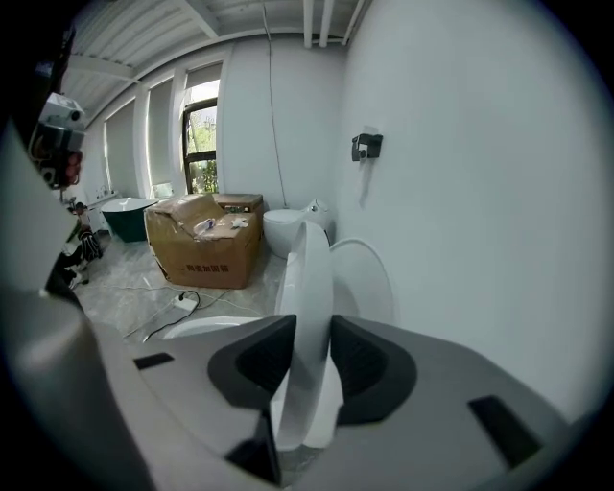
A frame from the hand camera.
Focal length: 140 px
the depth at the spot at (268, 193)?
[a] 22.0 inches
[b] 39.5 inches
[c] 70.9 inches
c
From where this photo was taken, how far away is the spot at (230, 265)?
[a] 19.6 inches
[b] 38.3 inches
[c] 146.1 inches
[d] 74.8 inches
b
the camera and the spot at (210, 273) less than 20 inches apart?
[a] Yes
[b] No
b
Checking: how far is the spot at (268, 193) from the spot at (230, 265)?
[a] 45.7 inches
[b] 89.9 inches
a
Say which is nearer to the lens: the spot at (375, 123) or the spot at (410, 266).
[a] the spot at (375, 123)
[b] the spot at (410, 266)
b
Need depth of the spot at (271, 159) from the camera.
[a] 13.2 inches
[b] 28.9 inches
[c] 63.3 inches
c
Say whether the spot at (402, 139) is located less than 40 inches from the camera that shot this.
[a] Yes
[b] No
a
